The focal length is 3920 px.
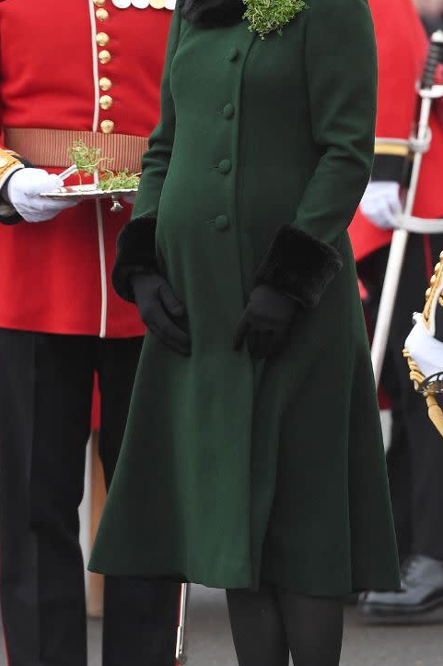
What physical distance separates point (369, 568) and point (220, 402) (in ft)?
1.55

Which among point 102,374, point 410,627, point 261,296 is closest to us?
point 261,296

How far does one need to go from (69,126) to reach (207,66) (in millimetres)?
991

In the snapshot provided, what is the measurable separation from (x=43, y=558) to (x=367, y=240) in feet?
10.3

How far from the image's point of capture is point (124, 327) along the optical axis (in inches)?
327

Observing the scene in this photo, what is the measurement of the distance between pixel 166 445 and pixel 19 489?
0.83 m

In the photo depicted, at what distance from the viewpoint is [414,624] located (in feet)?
36.4

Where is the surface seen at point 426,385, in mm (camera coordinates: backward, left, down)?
(-6818, -358, 91)

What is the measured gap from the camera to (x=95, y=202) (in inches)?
330

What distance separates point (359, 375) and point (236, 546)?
53 centimetres

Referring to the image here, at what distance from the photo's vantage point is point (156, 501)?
7.59 m

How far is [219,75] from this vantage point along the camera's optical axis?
7409 millimetres

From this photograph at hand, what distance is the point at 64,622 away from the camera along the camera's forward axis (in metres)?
8.38

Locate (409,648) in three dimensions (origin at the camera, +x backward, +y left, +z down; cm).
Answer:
(-1058, -51, 85)

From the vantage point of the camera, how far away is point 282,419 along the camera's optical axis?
7.38 m

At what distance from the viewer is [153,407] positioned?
7.60 m

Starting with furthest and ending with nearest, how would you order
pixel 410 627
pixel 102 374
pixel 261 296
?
pixel 410 627
pixel 102 374
pixel 261 296

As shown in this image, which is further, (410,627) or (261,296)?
(410,627)

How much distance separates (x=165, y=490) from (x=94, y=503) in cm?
355

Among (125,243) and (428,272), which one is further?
(428,272)

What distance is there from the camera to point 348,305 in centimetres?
754

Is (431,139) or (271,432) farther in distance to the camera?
(431,139)

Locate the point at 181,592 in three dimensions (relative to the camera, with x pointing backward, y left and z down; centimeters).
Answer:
(-814, 8, 54)
